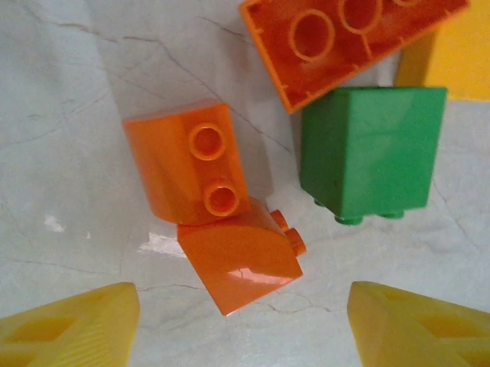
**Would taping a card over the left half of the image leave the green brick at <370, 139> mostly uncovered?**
yes

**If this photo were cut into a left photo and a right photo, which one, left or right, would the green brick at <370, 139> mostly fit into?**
right

